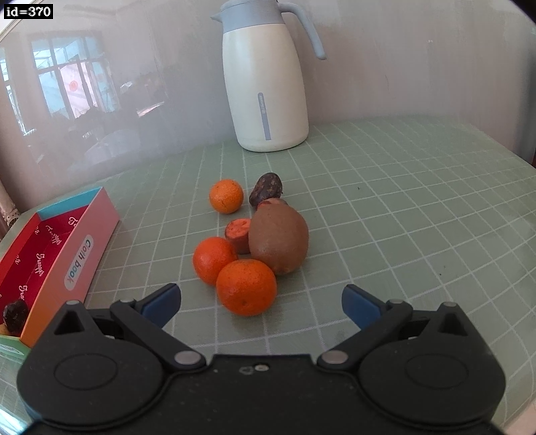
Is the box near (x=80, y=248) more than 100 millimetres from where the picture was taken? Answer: yep
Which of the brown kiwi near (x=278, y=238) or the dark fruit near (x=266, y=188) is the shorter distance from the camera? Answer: the brown kiwi
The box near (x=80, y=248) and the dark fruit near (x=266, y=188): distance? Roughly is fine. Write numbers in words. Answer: two hundred nineteen millimetres
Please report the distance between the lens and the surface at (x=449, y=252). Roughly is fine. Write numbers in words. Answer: one hundred eighty-three millimetres
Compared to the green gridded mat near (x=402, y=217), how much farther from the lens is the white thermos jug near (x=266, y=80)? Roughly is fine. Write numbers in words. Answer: ninety-three millimetres
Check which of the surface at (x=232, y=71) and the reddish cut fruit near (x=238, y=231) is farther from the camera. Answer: the surface at (x=232, y=71)
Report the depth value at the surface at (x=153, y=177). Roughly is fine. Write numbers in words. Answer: four hundred eleven millimetres
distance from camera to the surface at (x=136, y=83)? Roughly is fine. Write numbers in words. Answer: four hundred two millimetres
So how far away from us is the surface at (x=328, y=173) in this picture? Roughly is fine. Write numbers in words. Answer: three hundred nineteen millimetres
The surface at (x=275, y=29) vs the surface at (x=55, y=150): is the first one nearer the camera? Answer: yep
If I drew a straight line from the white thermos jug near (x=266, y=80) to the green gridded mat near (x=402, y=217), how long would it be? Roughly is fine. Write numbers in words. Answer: two hundred sixty-seven millimetres
